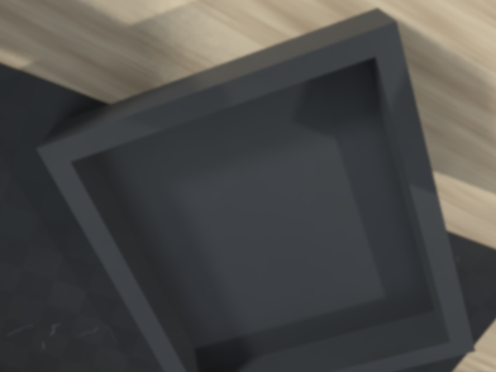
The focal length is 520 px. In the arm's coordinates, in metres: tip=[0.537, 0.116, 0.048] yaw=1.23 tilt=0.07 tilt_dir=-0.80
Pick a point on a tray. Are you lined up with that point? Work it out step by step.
Tray: pixel (272, 219)
Spot straight below the gripper: (259, 190)
Error right in the picture: about 0.004 m
Error up in the picture: about -0.010 m
Picture right, in the arm's axes = (cos(yaw), sin(yaw)) = (cos(1.23), sin(1.23)) = (0.334, 0.942)
Picture up, in the arm's axes = (-sin(yaw), cos(yaw)) = (-0.942, 0.334)
Move = error right * picture right + error up * picture up = 0.004 * (0.334, 0.942) + (-0.010) * (-0.942, 0.334) = (0.011, 0.000) m
Goal = tip + move = (0.537, 0.116) + (0.011, 0.000) = (0.548, 0.116) m
Length of the move = sqrt(0.011^2 + 0.000^2) = 0.011 m
Lined up (within 0.02 m)? 0.011 < 0.02, so yes
